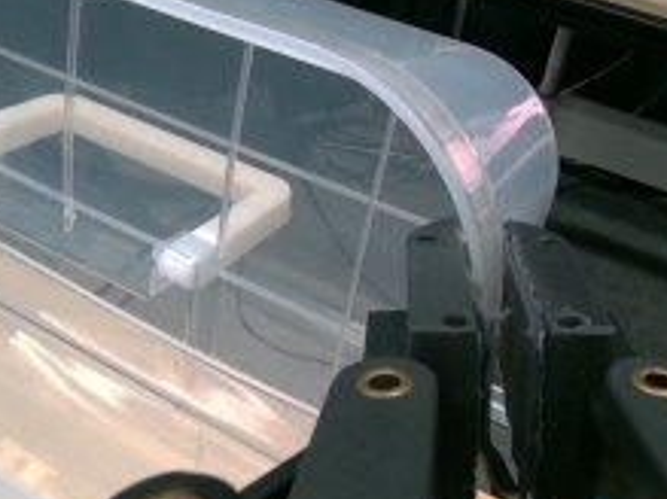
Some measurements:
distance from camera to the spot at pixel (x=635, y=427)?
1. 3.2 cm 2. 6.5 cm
2

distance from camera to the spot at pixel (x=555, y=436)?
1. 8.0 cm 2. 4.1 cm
1

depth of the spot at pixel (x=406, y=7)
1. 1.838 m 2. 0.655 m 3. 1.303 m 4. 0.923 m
1

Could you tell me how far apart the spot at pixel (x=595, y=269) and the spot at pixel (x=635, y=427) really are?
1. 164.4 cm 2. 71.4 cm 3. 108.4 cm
1

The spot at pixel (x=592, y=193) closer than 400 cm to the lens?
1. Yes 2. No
1

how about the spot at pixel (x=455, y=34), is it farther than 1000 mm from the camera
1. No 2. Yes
2

